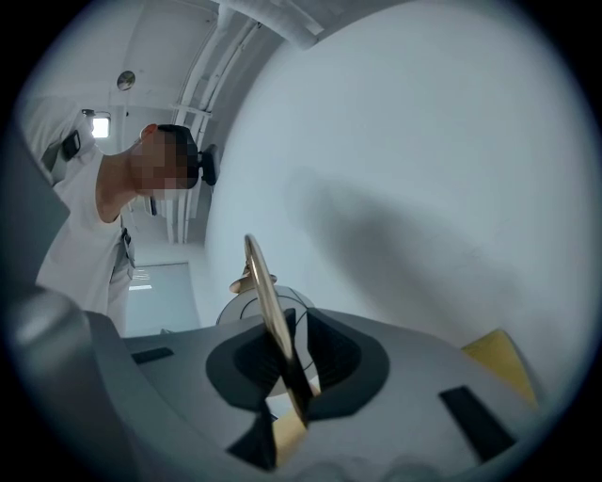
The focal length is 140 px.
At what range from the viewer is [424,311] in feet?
0.740

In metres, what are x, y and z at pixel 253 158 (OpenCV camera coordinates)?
(-0.302, -0.505, 0.794)

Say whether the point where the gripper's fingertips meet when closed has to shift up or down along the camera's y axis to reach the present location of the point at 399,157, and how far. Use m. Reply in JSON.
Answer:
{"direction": "up", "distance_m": 0.236}

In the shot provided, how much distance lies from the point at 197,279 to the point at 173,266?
48.8 cm

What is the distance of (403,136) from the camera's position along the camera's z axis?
9.43 inches

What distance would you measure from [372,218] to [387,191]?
71 millimetres

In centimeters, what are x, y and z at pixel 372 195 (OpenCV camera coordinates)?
(16.9, -10.6, 31.5)

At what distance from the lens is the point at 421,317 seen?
22.8cm

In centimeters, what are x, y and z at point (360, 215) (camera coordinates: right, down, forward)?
(14.8, -6.1, 33.9)

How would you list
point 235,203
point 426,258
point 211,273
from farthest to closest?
1. point 211,273
2. point 235,203
3. point 426,258

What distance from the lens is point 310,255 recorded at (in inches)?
18.28

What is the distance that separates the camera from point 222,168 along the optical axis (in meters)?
1.402

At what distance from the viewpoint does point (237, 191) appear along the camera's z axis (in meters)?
0.986

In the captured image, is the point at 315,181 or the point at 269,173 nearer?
the point at 315,181

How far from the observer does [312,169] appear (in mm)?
451

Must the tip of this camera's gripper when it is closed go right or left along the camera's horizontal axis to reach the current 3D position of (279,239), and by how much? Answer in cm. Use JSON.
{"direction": "left", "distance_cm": 8.5}

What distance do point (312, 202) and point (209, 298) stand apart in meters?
2.389

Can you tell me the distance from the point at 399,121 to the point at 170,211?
265.2cm

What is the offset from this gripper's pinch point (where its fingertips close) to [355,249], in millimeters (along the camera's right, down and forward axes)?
(144, -26, 246)

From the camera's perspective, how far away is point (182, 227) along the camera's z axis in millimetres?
2030

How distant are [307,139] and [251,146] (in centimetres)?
56.2

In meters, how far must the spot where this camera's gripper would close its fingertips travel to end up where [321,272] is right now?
0.339

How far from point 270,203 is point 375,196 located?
1.543 feet

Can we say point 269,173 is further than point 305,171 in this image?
Yes

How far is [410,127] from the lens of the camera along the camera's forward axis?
22.3 cm

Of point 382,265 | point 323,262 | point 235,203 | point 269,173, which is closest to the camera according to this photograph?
point 382,265

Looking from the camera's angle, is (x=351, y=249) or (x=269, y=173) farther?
(x=269, y=173)
